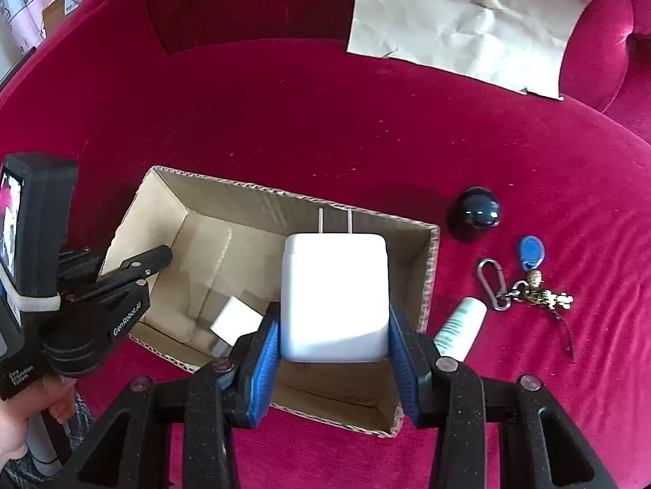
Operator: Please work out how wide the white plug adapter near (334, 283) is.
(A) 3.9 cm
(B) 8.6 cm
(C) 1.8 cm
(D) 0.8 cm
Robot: A
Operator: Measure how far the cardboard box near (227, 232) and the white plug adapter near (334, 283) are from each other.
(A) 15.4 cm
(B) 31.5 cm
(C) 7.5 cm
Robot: A
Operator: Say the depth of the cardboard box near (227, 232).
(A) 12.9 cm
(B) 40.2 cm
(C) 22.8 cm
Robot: C
